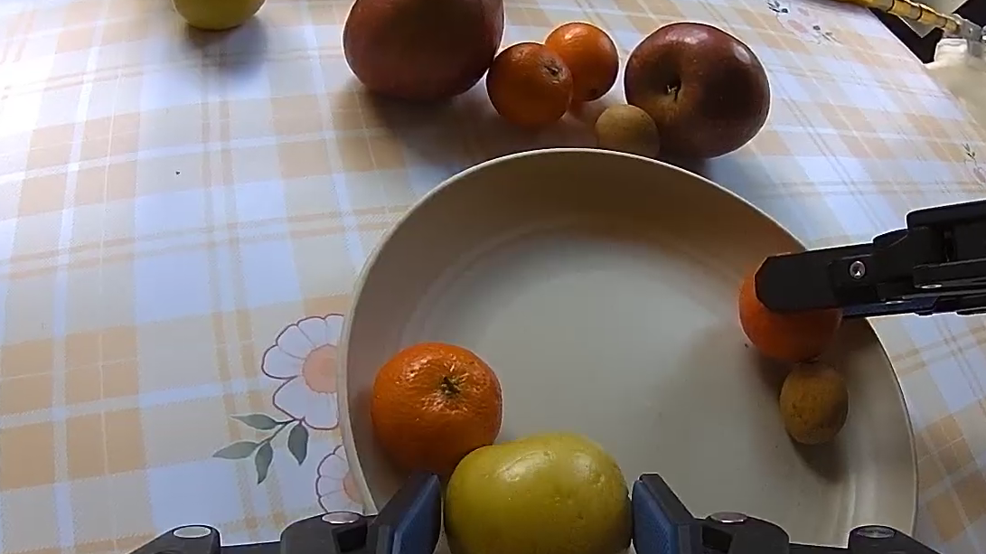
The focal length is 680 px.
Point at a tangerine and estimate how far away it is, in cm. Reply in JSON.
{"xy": [437, 407], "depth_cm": 16.9}
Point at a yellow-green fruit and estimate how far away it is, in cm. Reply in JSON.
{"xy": [537, 522], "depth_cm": 13.2}
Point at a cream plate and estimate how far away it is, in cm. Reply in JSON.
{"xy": [591, 278], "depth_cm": 24.8}
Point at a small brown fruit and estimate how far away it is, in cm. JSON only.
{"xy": [627, 131], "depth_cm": 27.9}
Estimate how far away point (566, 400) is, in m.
0.217
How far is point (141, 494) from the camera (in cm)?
16.3
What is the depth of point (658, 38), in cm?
27.9
